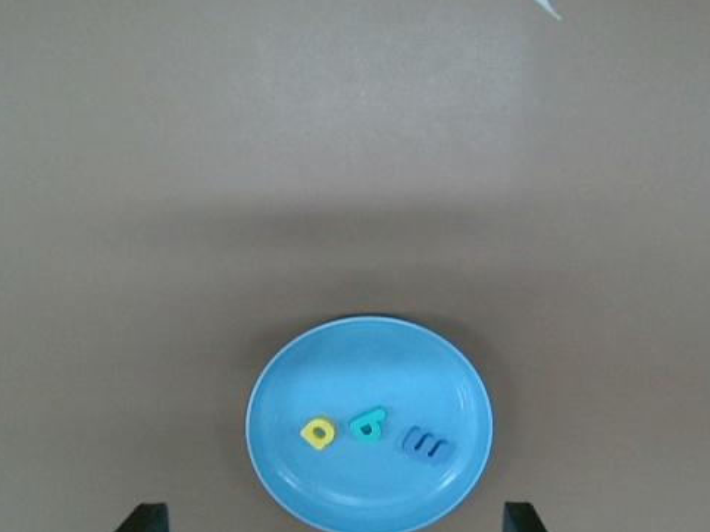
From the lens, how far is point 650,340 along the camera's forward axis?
458mm

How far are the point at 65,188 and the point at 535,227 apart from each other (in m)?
0.364

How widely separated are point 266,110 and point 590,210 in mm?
258

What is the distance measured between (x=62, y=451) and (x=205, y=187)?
266 millimetres

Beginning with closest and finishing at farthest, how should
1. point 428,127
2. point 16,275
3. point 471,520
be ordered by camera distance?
point 428,127 < point 16,275 < point 471,520

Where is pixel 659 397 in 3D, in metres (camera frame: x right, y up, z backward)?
(0.259, -0.112, -0.468)

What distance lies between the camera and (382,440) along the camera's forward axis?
47.5 centimetres

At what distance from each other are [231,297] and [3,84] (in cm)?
22.5

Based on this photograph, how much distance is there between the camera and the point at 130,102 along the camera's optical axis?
0.431m

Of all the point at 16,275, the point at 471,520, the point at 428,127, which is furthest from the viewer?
the point at 471,520

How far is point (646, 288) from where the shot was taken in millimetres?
450

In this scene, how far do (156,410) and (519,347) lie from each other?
309mm

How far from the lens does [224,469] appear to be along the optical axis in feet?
1.610

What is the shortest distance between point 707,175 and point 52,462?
0.591 metres

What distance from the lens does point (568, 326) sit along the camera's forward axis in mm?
458

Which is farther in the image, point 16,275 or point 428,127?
point 16,275

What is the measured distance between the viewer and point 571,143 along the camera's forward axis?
429mm

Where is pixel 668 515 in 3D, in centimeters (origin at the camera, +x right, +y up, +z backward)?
(28.3, -22.5, -49.0)

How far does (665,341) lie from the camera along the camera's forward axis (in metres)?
0.458

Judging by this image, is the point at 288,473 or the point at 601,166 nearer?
the point at 601,166

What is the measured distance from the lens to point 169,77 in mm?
427

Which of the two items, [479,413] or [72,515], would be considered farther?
[72,515]

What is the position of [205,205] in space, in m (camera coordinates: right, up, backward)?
(-0.115, 0.046, -0.446)
